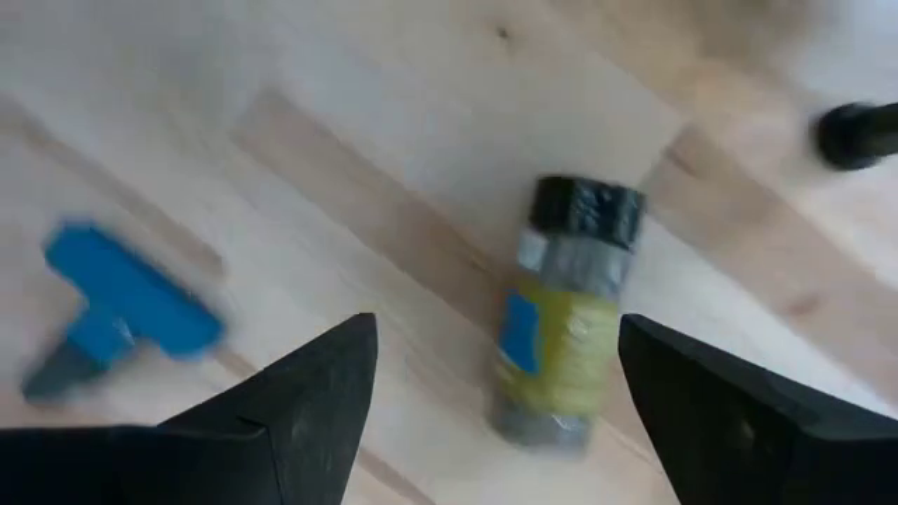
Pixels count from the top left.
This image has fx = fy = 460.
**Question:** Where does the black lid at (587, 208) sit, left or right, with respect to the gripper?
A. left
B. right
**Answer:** B

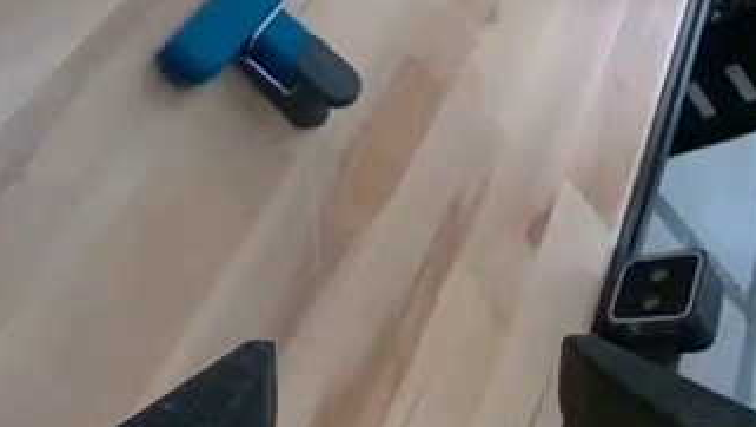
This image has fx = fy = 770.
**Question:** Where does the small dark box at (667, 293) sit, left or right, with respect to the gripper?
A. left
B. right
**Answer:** B

